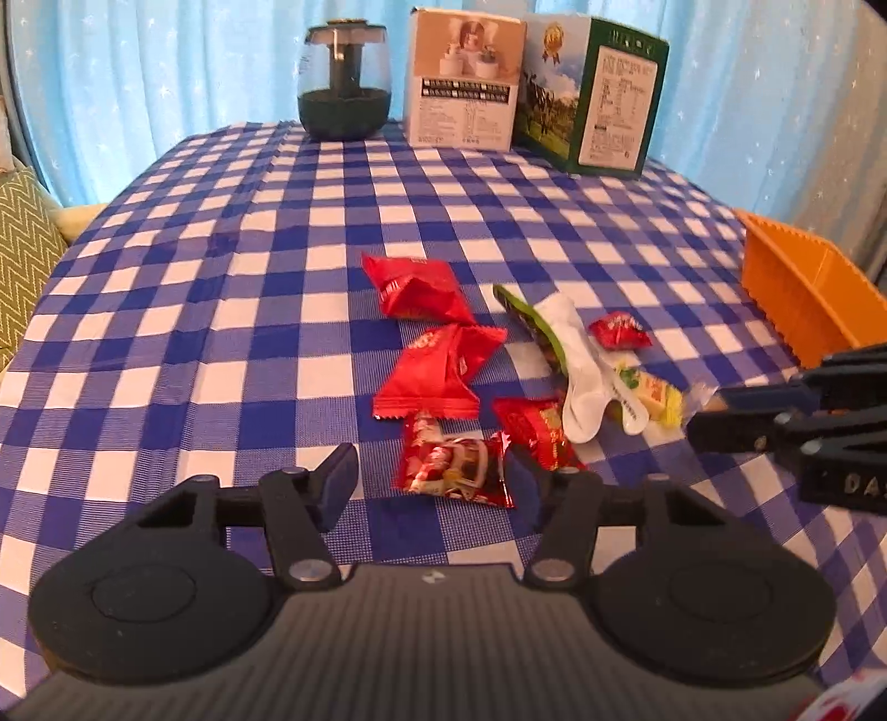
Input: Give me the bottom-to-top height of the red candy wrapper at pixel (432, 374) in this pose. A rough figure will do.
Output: I'd say 3 centimeters.
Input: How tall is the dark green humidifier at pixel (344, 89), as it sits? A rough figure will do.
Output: It's 15 centimeters tall.
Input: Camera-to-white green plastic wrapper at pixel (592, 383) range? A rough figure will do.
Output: It's about 18 centimeters away.
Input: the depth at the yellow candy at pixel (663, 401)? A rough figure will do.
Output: It's 20 centimeters away.
